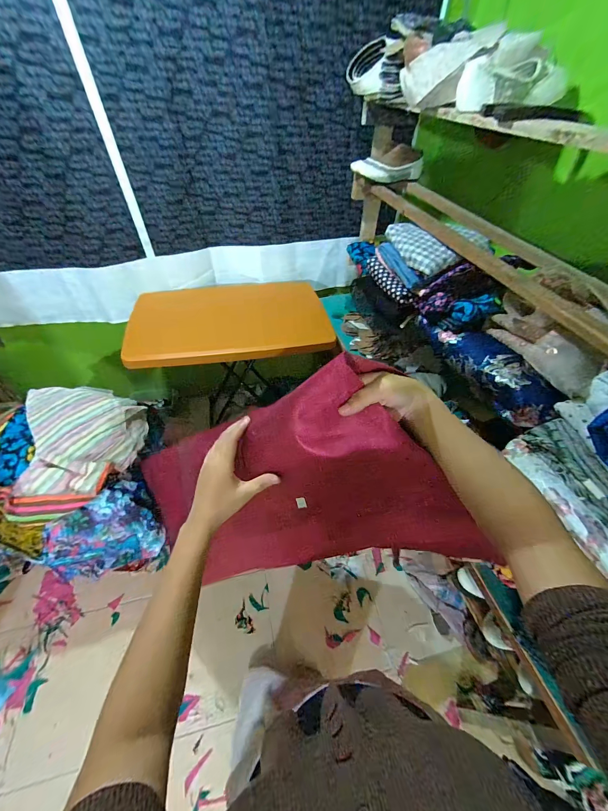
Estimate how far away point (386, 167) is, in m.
1.002
